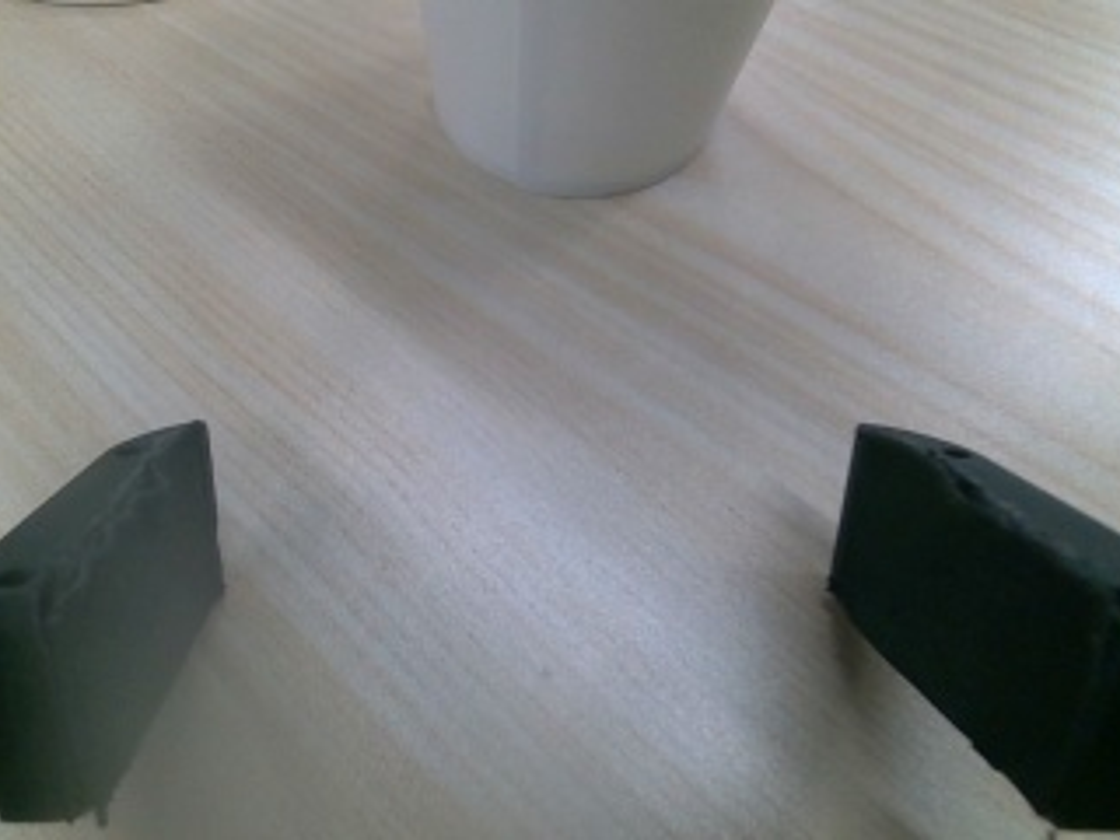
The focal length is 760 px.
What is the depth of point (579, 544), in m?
0.107
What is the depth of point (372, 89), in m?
0.153
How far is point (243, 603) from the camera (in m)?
0.103
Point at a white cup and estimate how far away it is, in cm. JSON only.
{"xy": [579, 82], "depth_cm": 12.0}
